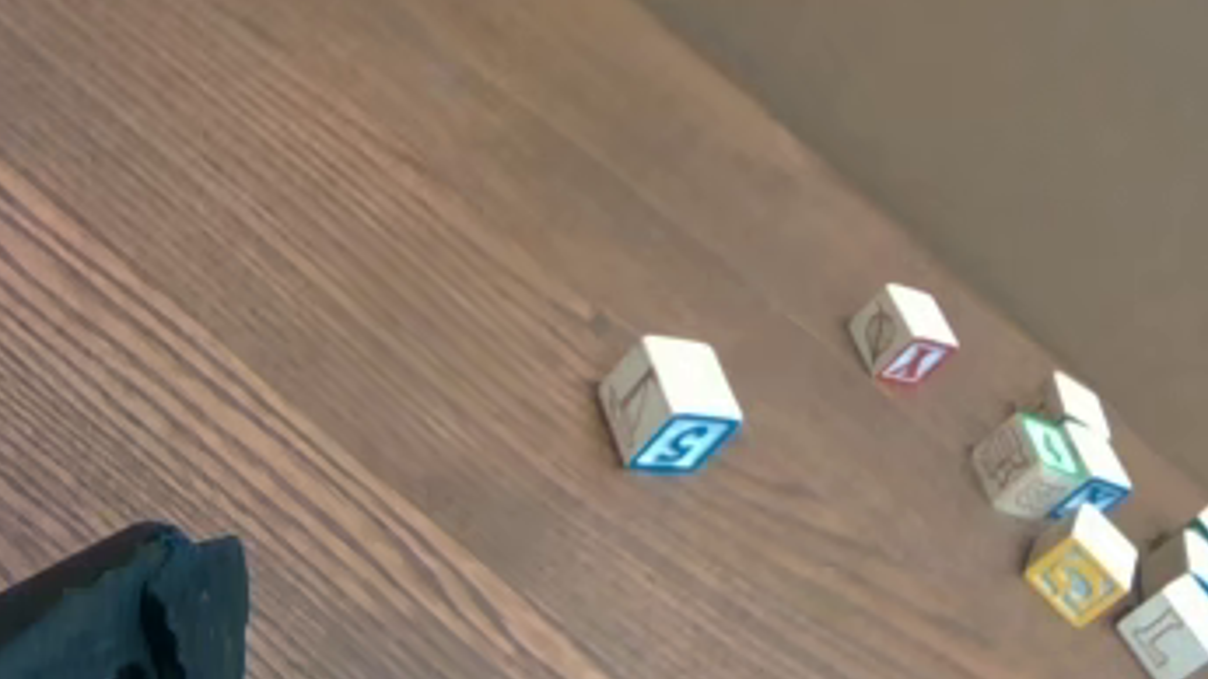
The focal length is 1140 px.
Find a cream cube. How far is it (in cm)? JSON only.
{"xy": [667, 393], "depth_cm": 34.7}
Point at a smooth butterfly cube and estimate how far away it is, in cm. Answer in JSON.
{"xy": [1087, 554], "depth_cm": 44.5}
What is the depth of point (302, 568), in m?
0.263
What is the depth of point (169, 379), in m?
0.277
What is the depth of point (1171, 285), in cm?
62.7
